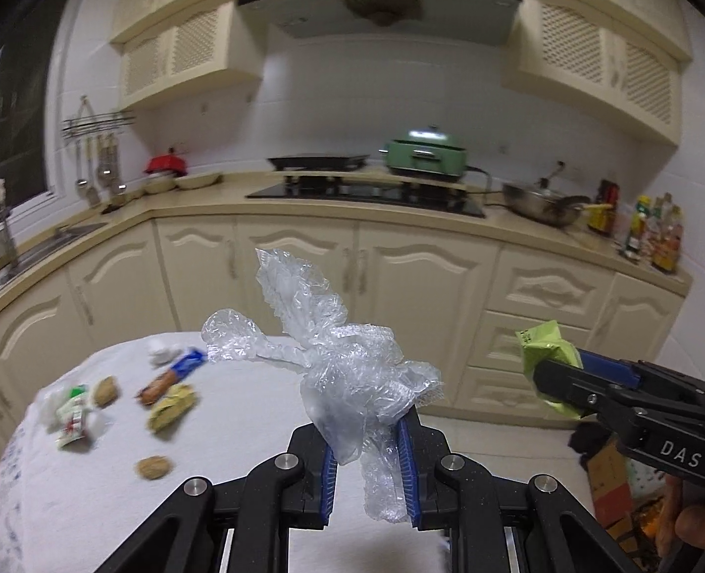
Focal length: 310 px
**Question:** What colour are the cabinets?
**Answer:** The cabinets are cream.

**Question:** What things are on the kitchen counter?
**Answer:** Stove, green cooker, wok, bowls, bottles, red item

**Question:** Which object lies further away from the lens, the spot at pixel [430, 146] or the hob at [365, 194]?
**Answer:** hob at [365, 194]

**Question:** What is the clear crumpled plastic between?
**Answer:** The black gripper's two fingers

